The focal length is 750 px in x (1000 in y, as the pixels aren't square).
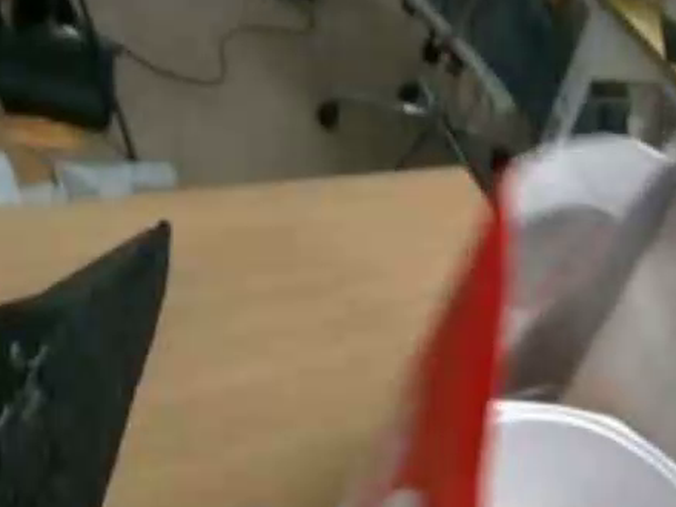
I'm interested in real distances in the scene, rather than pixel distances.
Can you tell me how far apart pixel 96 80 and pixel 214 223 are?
4.723 feet

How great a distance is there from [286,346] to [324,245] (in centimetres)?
11.8

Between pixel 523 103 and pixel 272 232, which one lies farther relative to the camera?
pixel 523 103

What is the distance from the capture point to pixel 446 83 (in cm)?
256.4

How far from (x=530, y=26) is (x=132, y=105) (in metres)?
1.120

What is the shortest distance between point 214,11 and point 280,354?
86.77 inches

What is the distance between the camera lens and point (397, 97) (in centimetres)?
258.7

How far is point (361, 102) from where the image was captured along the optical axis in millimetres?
2486

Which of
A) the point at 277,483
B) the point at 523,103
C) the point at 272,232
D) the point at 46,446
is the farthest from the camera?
the point at 523,103

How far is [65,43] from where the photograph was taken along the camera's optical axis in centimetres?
200.6

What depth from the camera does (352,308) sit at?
2.146 feet

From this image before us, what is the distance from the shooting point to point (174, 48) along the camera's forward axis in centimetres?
243.1

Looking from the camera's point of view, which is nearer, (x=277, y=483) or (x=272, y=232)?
(x=277, y=483)

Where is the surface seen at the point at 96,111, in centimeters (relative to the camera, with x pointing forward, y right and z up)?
(197.6, -61.5, 27.2)

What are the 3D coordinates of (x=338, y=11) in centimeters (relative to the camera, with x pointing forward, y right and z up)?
(289.8, 1.0, 69.5)

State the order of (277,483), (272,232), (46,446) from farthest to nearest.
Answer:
(272,232) > (277,483) > (46,446)

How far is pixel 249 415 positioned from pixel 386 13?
2.607 m

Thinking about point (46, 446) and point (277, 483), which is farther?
point (277, 483)

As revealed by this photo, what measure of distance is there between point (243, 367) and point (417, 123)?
2.027 m

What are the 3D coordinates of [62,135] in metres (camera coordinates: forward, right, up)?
(1.967, -0.697, 0.224)

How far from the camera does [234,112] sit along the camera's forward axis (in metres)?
2.309

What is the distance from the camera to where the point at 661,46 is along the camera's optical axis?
124.6 cm

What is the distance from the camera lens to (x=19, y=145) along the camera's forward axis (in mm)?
1713
